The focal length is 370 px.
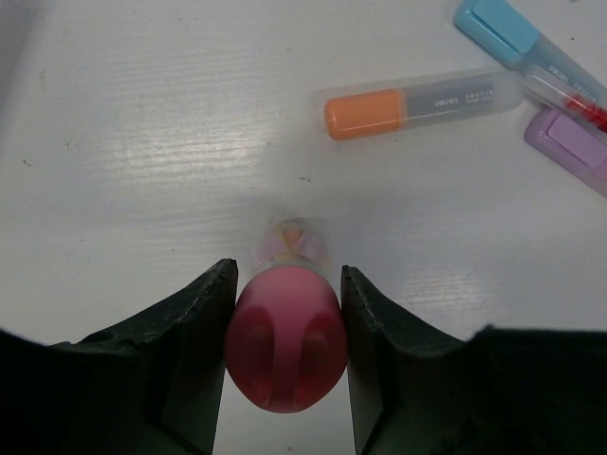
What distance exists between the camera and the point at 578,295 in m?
0.257

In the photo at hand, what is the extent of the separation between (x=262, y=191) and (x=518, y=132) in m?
0.165

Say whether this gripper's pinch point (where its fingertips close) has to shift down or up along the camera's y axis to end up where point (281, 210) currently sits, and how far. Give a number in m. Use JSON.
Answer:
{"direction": "up", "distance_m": 0.029}

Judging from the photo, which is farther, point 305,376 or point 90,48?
point 90,48

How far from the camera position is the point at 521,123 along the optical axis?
232 millimetres

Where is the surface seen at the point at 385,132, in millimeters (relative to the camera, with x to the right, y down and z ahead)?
(49, -59, 221)

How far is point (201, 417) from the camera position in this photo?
0.102m

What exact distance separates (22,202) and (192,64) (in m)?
0.133

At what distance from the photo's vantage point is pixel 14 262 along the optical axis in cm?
23.1

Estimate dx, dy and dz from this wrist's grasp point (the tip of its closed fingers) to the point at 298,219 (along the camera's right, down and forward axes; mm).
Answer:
(3, -24, 87)

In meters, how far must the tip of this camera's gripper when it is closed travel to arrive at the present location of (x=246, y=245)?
0.094

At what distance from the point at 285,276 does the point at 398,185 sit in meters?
0.133

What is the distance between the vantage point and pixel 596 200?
244 mm

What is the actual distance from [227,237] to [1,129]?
14.5cm

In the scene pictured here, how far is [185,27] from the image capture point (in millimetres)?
211

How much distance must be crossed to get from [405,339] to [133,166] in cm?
20.3

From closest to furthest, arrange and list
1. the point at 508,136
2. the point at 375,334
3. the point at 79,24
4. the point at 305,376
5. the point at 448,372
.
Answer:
the point at 448,372, the point at 375,334, the point at 305,376, the point at 79,24, the point at 508,136

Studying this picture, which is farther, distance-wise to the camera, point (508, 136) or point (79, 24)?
point (508, 136)

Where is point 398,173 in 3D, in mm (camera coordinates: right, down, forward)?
(60, -36, 234)

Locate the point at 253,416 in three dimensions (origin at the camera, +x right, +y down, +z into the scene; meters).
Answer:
(-0.035, 0.131, 0.262)

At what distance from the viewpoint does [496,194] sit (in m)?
0.240

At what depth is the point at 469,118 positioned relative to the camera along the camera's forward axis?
229mm

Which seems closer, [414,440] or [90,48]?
[414,440]

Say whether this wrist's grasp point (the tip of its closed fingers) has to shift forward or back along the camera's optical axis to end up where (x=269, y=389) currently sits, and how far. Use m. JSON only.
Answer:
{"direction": "back", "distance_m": 0.033}

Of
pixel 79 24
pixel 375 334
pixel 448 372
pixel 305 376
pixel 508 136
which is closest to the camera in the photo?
pixel 448 372

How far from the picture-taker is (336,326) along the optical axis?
0.119m

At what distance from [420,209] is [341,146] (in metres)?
0.065
